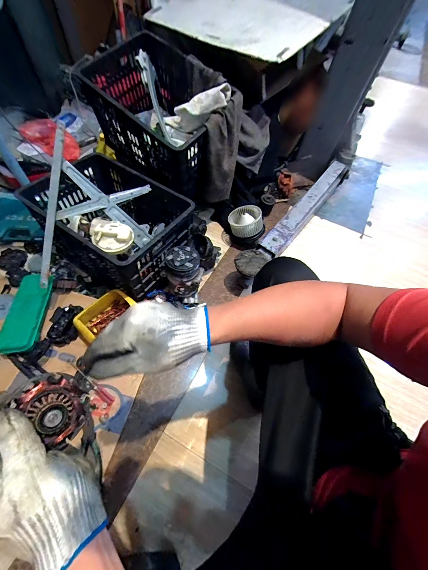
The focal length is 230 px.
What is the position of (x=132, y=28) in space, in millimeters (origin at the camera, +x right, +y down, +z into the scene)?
(-384, -1215, 1108)

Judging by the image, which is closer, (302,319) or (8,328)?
(302,319)

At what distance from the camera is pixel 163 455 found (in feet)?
2.110

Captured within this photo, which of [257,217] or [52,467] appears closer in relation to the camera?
[52,467]

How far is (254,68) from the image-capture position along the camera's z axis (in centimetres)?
105.9

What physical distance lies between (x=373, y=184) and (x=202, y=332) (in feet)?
6.414

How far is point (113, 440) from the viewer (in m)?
0.641

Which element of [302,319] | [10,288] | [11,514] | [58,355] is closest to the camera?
[11,514]

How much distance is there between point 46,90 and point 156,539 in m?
2.124

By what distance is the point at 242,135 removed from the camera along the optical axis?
3.149 ft

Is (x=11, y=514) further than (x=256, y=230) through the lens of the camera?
No

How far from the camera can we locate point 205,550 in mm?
552

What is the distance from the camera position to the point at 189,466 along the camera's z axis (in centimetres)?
63.7

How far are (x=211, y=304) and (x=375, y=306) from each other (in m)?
0.664

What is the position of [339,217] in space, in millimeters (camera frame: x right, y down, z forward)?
(718, -388, 1343)

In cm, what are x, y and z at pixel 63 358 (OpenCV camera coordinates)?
(-47.9, 23.2, 74.3)

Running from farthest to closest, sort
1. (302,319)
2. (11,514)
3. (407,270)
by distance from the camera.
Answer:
(407,270)
(302,319)
(11,514)

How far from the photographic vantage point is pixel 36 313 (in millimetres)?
770

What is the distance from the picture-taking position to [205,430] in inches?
26.68

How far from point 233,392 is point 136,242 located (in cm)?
61.6

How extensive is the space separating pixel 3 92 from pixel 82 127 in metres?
0.575

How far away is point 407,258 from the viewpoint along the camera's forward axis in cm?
124.6

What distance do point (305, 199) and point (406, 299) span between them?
3.402 ft
